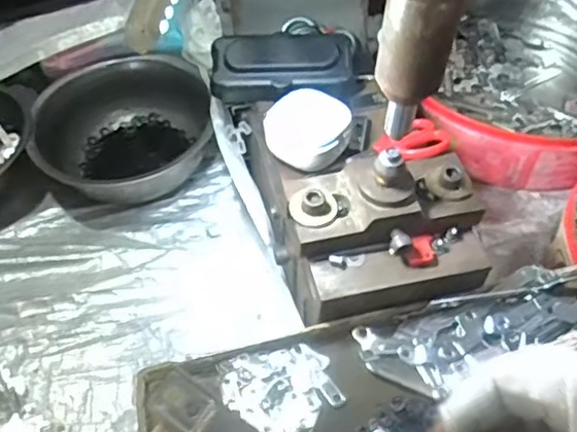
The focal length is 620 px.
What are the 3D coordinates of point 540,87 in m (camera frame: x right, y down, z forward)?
(0.254, -0.130, 0.637)

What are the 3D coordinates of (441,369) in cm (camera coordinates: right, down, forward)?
(9.1, 9.2, 37.6)

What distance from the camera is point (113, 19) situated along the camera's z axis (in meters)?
0.58

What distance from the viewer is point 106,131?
59.3 cm

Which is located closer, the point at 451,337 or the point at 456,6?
the point at 456,6

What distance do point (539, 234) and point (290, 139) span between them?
0.798ft

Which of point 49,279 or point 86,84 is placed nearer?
point 49,279

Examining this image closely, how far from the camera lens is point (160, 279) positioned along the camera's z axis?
48.9 cm

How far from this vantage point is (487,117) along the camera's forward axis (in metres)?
0.61

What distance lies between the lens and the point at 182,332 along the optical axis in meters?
0.47

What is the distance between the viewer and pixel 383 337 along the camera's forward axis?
39.0 cm

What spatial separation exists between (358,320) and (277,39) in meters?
0.22

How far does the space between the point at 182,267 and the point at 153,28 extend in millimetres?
239

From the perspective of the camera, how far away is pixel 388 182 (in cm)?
37.5

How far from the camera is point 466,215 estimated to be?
1.286 ft

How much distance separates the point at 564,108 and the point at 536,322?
308 millimetres

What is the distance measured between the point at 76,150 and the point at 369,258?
325 millimetres

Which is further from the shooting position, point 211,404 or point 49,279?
point 49,279

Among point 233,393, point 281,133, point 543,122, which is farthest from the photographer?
point 543,122

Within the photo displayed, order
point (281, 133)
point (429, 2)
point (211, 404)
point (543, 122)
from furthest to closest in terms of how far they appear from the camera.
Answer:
point (543, 122) > point (281, 133) > point (429, 2) > point (211, 404)

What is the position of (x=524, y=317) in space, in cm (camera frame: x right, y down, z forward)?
(14.8, 6.4, 39.4)

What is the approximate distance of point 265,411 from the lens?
14.11 inches

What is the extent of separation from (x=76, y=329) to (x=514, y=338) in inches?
12.25
